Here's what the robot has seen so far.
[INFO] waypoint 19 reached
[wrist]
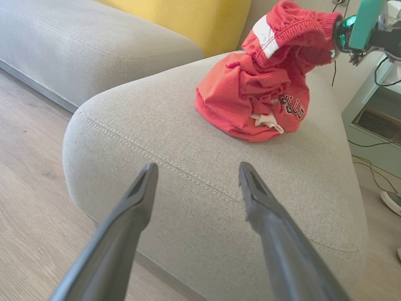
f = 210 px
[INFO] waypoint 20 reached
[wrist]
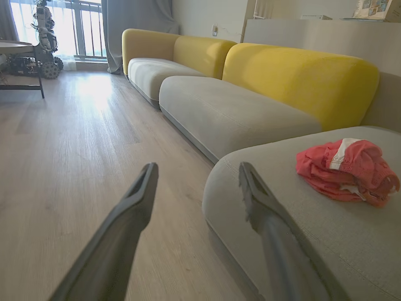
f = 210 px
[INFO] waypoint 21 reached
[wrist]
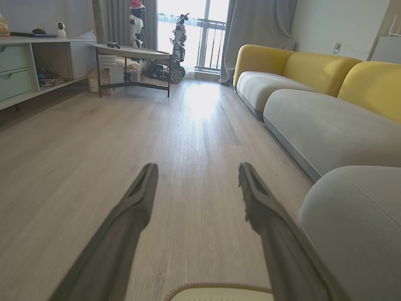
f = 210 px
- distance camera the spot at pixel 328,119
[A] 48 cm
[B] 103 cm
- B
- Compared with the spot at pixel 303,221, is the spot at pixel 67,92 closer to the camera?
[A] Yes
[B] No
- B
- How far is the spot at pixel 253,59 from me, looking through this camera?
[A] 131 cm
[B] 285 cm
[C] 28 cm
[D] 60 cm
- B
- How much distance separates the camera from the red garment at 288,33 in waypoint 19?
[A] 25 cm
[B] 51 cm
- A
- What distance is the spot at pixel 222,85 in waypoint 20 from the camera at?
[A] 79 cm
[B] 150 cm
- B
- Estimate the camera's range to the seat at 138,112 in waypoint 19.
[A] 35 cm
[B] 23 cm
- A
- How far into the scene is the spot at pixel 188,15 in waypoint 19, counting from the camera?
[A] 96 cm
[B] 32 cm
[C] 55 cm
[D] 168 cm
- A
